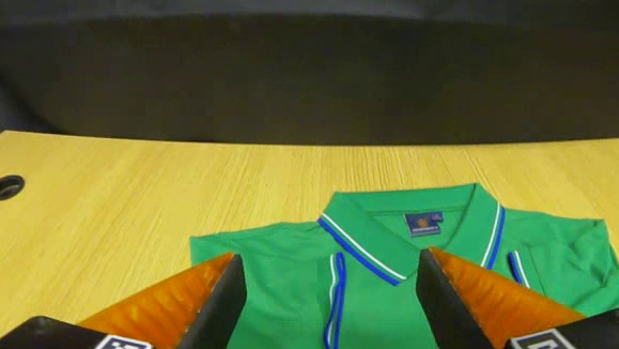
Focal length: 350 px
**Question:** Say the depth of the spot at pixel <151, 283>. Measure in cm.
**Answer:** Around 23.3 centimetres

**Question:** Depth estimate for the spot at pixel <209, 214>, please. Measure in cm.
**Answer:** Around 29.8 centimetres

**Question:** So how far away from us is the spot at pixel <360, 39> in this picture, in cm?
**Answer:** Around 28.6 centimetres

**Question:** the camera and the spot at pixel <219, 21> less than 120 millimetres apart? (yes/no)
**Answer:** No

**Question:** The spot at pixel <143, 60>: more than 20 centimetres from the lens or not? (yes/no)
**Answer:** Yes

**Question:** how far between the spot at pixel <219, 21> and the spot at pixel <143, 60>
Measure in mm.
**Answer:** Around 103 millimetres

